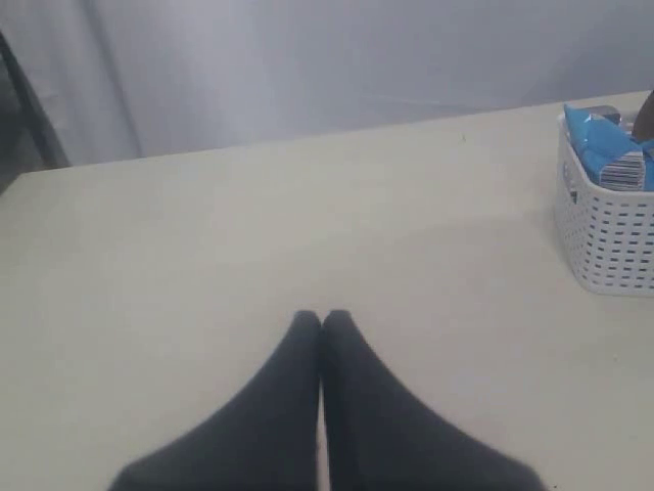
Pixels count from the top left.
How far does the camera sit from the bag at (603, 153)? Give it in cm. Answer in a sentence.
Looking through the camera, the bag at (603, 153) is about 36.5 cm away.
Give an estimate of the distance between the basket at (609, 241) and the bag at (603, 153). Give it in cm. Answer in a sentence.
The direct distance between the basket at (609, 241) and the bag at (603, 153) works out to 6.3 cm.
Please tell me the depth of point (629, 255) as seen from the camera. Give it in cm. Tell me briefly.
From the lens, point (629, 255) is about 36.3 cm away.
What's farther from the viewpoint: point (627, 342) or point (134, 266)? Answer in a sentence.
Seen from the camera, of point (627, 342) and point (134, 266) the further one is point (134, 266).
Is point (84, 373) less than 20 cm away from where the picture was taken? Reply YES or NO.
NO
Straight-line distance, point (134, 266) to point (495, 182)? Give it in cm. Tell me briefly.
Straight-line distance, point (134, 266) to point (495, 182): 38.0 cm.
